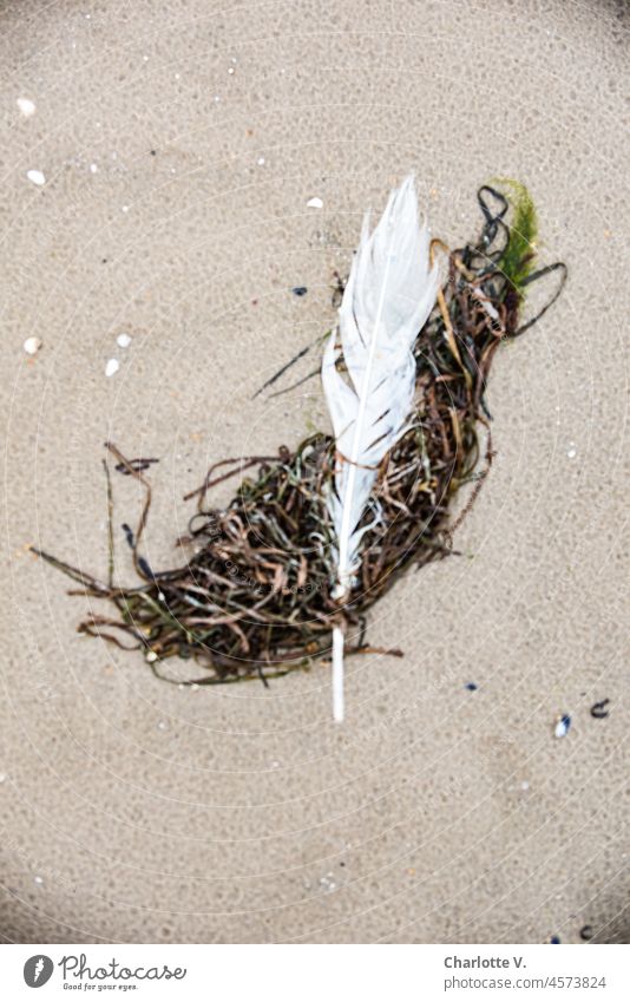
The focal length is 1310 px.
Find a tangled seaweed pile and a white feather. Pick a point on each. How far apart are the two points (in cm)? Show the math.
Tangled seaweed pile: at (286, 493), depth ≈ 39.8 cm
White feather: at (374, 374), depth ≈ 38.8 cm
Difference across the image ≈ 4.4 cm
Depth difference = 39.8 - 38.8 = 1.0 cm
Straight-line distance = √(difference across the image² + depth difference²) = √(4.4² + 1.0²) = 4.5 cm
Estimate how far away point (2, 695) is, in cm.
40.0
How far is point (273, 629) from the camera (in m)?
0.399
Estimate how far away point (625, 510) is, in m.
0.408
